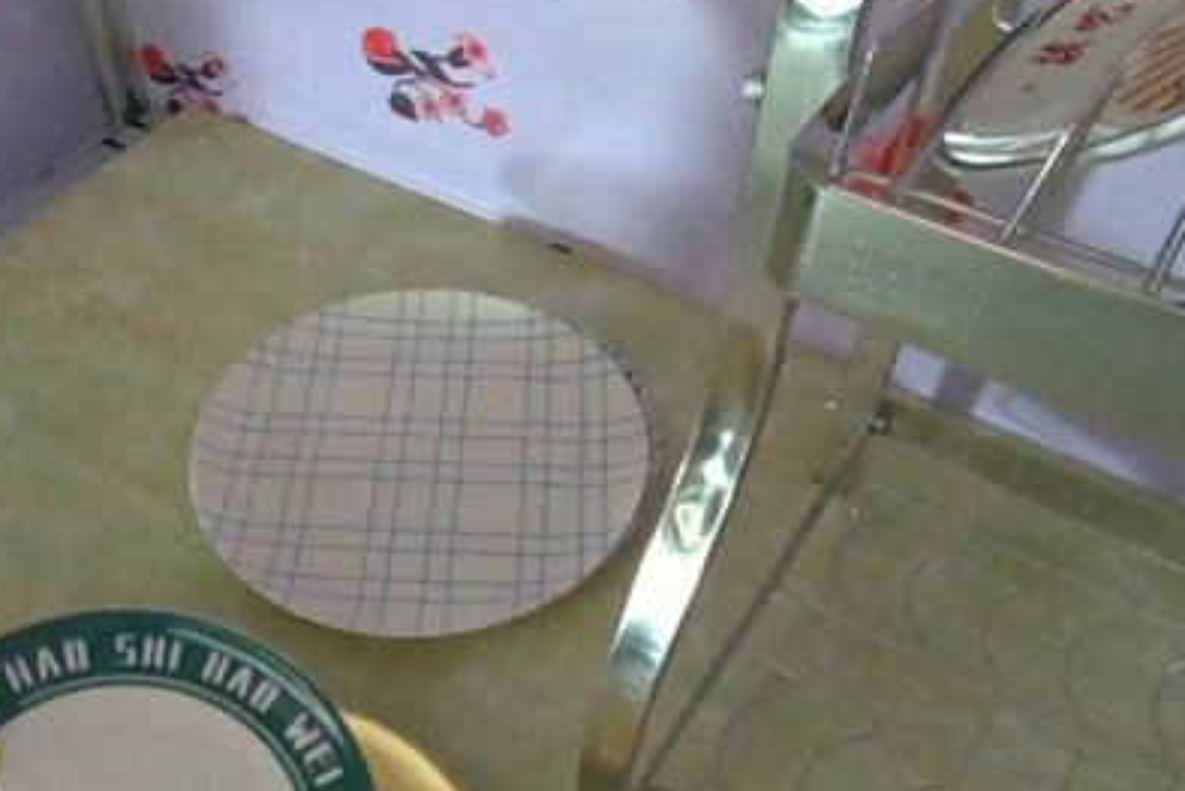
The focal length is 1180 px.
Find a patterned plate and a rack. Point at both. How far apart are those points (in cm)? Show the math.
Patterned plate: pixel (422, 464), depth ≈ 65.6 cm
Rack: pixel (997, 672), depth ≈ 57.2 cm
Gap across the image ≈ 30.2 cm
Depth gap = 65.6 − 57.2 = 8.4 cm
Total distance = √(gap across the image² + depth gap²) = √(30.2² + 8.4²) = 31.3 cm
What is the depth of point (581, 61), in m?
0.681
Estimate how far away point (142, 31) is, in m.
0.897
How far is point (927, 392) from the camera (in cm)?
69.0
